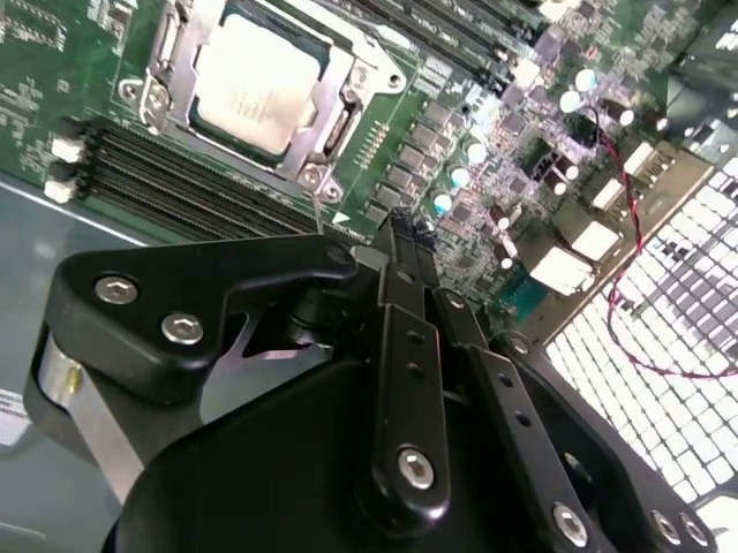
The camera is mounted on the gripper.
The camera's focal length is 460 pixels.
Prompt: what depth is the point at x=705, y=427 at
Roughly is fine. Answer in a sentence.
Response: Looking through the camera, the point at x=705, y=427 is about 0.13 m away.

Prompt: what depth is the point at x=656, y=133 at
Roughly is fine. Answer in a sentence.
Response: Looking through the camera, the point at x=656, y=133 is about 0.19 m away.

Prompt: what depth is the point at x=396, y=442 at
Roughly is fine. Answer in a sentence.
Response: Looking through the camera, the point at x=396, y=442 is about 0.06 m away.

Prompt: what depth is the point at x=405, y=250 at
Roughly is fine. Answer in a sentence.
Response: Looking through the camera, the point at x=405, y=250 is about 0.14 m away.

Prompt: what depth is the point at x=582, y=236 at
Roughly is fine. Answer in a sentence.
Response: Looking through the camera, the point at x=582, y=236 is about 0.19 m away.

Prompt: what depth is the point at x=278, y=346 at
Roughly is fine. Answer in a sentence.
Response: Looking through the camera, the point at x=278, y=346 is about 0.11 m away.

